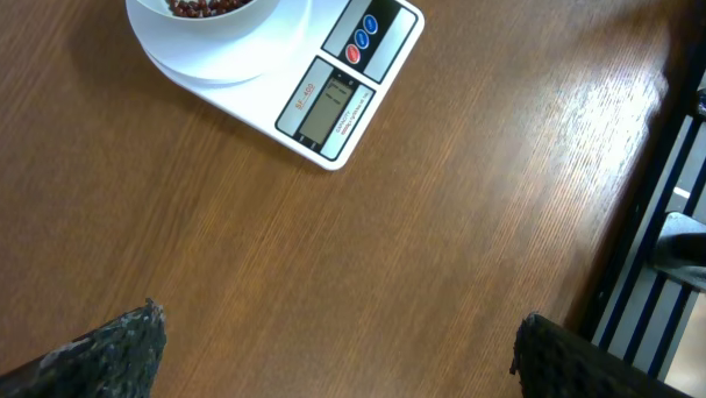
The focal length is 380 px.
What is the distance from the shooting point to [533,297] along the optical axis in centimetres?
30.5

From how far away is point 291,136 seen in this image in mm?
294

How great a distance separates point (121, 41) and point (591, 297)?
450 mm

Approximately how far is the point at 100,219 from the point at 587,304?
403mm

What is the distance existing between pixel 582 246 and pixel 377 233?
0.168 m

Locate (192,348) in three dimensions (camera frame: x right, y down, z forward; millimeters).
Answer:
(-127, 119, 296)

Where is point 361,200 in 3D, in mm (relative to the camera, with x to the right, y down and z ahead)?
(6, 1, 310)

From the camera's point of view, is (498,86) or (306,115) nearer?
(306,115)

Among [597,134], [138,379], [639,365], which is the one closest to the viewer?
[138,379]

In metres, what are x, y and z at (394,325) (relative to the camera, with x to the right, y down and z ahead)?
(0.033, 0.100, 0.300)

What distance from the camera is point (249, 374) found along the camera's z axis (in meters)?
0.294

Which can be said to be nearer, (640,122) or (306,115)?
(306,115)

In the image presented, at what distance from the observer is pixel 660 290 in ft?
0.957

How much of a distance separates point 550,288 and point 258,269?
9.29 inches

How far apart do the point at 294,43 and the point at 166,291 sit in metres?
0.222

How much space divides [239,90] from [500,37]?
22.6 cm

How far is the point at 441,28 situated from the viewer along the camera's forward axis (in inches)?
12.83

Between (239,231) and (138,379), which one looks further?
(239,231)

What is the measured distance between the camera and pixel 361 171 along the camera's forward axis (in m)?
0.312

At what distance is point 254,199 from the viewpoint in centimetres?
30.8

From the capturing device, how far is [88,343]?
7.1 centimetres

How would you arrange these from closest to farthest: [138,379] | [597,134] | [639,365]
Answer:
[138,379] → [639,365] → [597,134]

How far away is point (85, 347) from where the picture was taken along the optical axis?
6.9 cm
